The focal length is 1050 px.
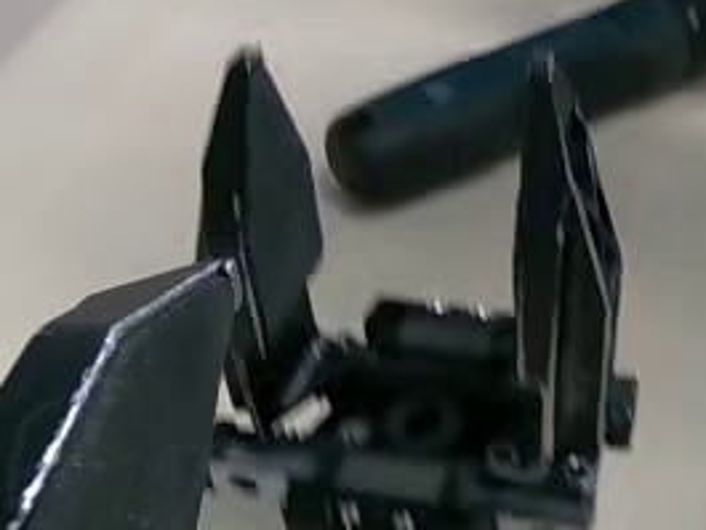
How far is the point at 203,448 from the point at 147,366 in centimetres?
1.6

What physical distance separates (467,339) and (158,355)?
0.448 feet

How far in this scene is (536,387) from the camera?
0.184m

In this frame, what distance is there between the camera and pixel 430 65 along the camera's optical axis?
1.394ft

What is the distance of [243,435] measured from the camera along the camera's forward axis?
20.9 centimetres

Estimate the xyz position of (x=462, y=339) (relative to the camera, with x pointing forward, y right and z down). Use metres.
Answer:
(0.216, 0.023, 0.015)

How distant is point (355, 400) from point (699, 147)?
203 mm

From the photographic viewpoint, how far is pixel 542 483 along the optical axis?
0.615ft

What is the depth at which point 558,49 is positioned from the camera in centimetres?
36.6

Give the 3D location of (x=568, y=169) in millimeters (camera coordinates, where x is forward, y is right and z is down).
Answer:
(161, 34, -15)

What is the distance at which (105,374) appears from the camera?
0.077m

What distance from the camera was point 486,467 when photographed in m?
0.191

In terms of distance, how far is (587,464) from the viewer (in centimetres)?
18.7

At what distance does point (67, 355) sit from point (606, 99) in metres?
0.323

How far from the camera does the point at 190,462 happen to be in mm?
92

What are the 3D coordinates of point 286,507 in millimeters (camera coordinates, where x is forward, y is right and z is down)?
(195, -12, 44)

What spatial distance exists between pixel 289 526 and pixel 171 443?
0.113m

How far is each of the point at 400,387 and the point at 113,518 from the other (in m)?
0.138
